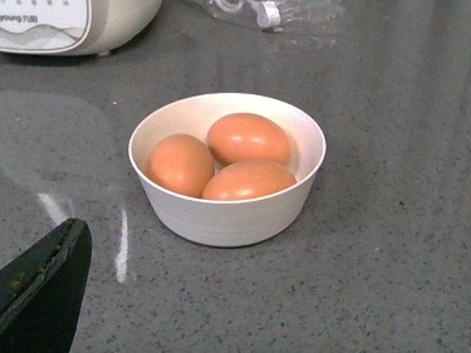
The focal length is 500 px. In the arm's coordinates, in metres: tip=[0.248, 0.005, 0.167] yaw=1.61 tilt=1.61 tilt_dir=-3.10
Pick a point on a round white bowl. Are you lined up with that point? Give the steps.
Round white bowl: at (227, 217)
Where the gripper would land if it went straight down: below the picture
Error right in the picture ≈ -0.018 m
Error up in the picture ≈ 0.130 m
Picture right, in the arm's axes = (cos(yaw), sin(yaw)) = (cos(1.61), sin(1.61)) = (-0.039, 0.999)
Picture up, in the arm's axes = (-sin(yaw), cos(yaw)) = (-0.999, -0.039)
Move = error right * picture right + error up * picture up = -0.018 * (-0.039, 0.999) + 0.130 * (-0.999, -0.039) = (-0.129, -0.023) m
Goal = tip + move = (0.248, 0.005) + (-0.129, -0.023) = (0.119, -0.018) m
Distance to move = sqrt((-0.129)^2 + (-0.023)^2) = 0.131 m
Lined up (within 0.02 m)? 0.131 >= 0.02, so no
